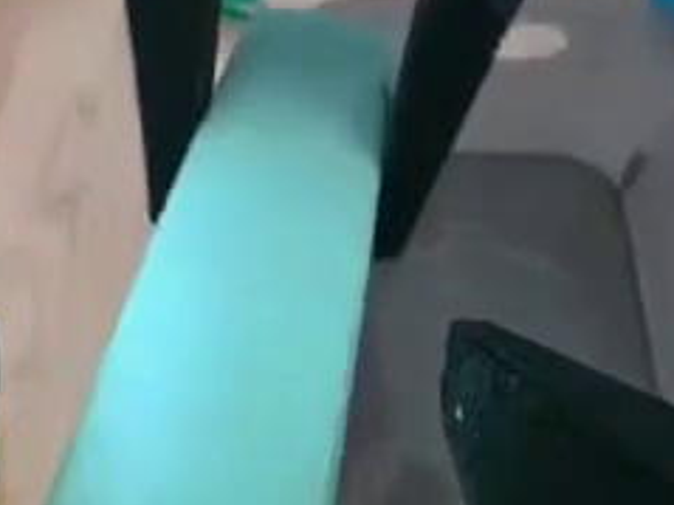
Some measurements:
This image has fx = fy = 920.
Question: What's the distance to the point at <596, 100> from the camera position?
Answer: About 14.6 in.

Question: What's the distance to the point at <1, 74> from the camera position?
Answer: About 16.3 in.

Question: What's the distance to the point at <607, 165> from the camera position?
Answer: About 15.5 in.

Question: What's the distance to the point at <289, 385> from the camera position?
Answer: About 4.0 in.

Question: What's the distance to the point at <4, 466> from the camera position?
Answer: About 12.6 in.

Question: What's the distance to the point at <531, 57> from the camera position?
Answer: About 14.1 in.

